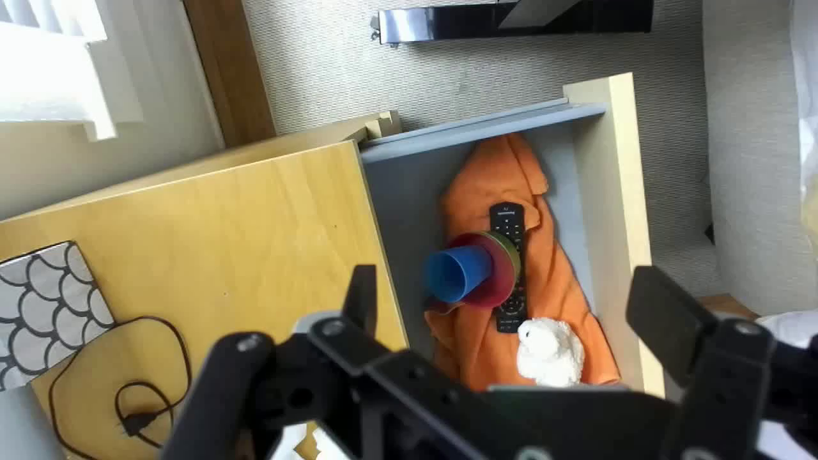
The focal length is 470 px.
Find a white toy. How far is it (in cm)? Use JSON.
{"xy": [551, 351], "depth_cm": 70.1}
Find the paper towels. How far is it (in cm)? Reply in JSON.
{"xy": [293, 440], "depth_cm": 59.7}
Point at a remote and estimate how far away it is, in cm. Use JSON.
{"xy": [508, 221], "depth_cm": 70.8}
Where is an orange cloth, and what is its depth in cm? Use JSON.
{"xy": [482, 192], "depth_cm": 70.8}
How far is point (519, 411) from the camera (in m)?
0.088
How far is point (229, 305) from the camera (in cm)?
55.9
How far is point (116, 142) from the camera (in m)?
0.850
